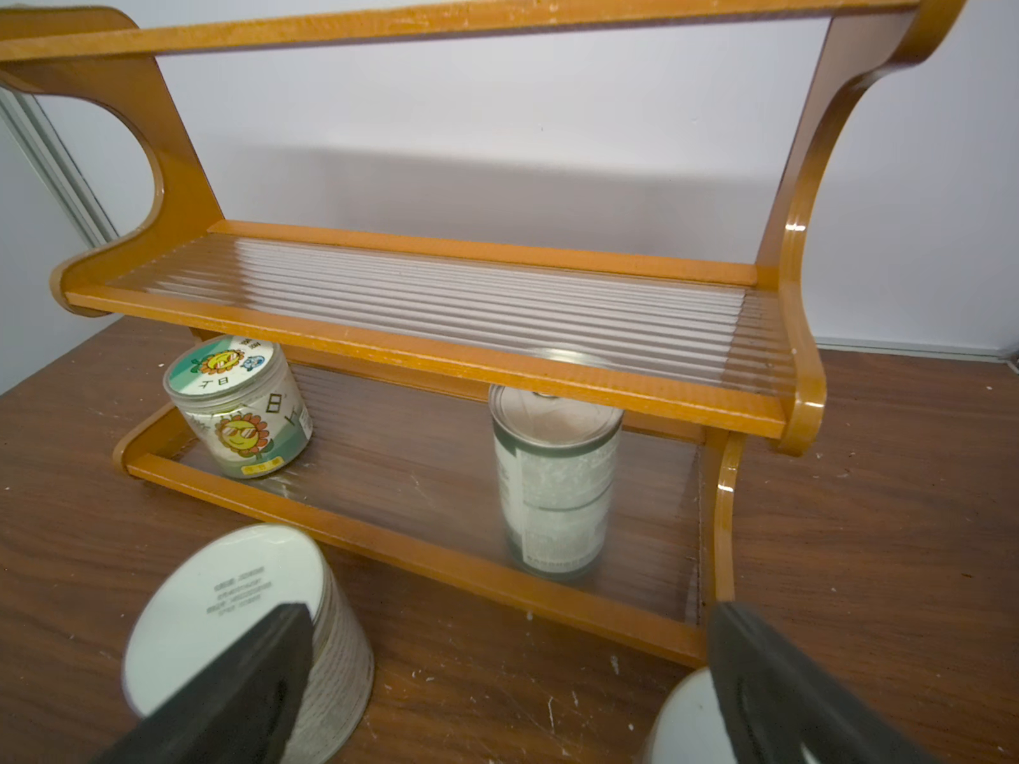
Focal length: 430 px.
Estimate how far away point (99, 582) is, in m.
0.323
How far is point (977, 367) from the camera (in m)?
0.429
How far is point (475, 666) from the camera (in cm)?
26.8
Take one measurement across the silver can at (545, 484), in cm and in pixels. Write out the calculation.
True span ≈ 6.7 cm
Edges: (499, 478), (611, 493)
Span in the image = √((611 − 499)² + (493 − 478)²) = 113 px
